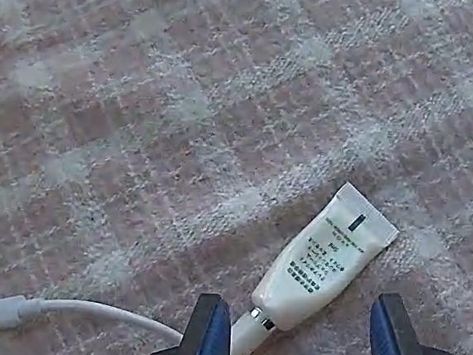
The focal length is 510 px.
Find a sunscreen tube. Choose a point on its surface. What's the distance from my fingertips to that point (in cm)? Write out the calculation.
Where the fingertips would meet: pixel (302, 307), depth ≈ 13.1 cm
Sunscreen tube: pixel (318, 265), depth ≈ 16.0 cm
Forward = object depth - fingertip depth = 16.0 - 13.1 = 2.9 cm
Right of the fingertips ≈ 0.5 cm
Down from the fingertips ≈ -0.6 cm
Total distance = √(forward² + right² + down²) = √(2.9² + 0.5² + (-0.6)²) = 3.0 cm
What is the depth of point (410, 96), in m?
0.181
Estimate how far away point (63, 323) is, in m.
0.152
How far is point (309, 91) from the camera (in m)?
0.178
